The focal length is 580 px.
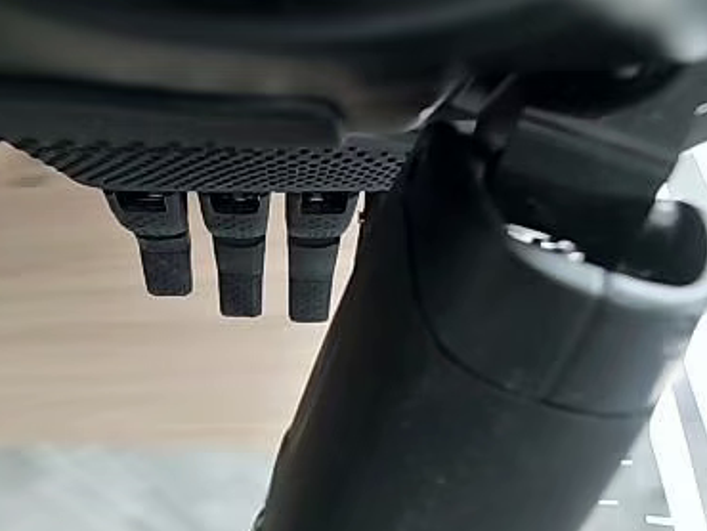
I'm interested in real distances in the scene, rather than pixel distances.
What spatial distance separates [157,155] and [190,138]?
2.3cm

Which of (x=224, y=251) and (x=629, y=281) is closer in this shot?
(x=629, y=281)

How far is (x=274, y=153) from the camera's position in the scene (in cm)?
7.8

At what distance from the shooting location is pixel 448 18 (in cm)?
5.0

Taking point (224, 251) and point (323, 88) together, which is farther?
point (224, 251)

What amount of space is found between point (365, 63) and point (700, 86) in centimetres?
3.1

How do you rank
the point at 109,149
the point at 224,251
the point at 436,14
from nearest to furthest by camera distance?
the point at 436,14
the point at 109,149
the point at 224,251

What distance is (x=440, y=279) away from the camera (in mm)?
54

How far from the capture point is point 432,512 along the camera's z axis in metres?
0.061

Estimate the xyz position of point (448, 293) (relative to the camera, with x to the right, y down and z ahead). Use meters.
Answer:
(0.008, 0.003, 0.054)

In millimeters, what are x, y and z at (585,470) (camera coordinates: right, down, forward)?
(22, 20, 58)

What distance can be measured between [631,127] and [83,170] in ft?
0.247

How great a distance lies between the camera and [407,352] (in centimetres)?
5.6

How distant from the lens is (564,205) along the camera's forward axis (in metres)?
0.059

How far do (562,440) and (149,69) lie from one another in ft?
0.169

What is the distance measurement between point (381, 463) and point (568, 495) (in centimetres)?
1.9

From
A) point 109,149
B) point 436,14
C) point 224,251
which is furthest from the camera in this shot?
point 224,251

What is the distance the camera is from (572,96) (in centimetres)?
5.6

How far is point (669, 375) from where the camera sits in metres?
0.057

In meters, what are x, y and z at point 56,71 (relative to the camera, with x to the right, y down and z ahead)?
(-0.028, -0.018, 0.053)

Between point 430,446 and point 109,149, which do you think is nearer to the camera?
point 430,446

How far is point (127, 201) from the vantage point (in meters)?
0.127
